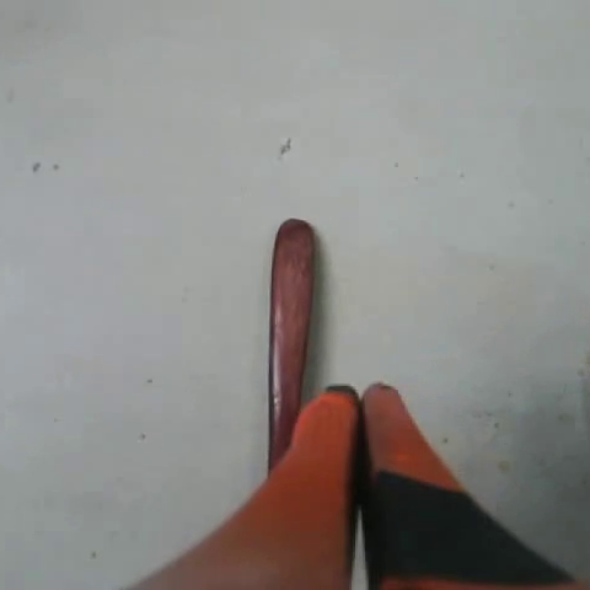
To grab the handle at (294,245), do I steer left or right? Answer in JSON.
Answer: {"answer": "left"}
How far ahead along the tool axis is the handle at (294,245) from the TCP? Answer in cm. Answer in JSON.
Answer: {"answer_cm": 9.7}
